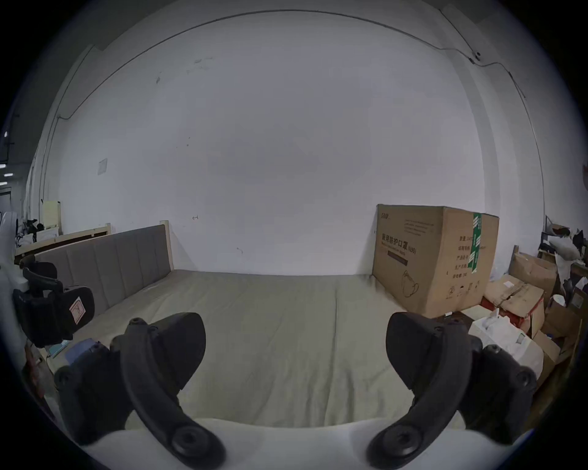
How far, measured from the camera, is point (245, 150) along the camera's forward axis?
1.011m

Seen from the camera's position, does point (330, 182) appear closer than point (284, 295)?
No

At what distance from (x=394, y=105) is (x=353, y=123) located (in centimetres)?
41.5

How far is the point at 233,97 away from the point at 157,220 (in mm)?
1083

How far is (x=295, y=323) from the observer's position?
2.062 feet

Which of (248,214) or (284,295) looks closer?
(284,295)

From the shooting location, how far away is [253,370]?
39.0 centimetres

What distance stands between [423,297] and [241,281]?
3.180 ft

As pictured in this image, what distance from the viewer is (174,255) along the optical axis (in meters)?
1.132

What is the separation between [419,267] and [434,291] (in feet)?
0.432

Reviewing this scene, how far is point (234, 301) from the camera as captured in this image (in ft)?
2.547

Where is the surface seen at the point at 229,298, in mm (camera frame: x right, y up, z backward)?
(-323, -316, -794)

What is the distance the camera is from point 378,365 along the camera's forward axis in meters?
0.385

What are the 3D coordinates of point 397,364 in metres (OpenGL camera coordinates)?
(0.053, -0.066, -0.062)

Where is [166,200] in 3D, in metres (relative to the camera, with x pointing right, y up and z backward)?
(-0.954, 0.261, -1.064)

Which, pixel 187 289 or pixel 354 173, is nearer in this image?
pixel 187 289

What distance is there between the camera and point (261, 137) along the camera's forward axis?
3.264 feet

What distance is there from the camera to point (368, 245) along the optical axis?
110.8cm

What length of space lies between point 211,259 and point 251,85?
1293 millimetres

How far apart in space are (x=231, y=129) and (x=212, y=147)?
0.179 meters

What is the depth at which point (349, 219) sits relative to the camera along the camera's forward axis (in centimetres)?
108.2
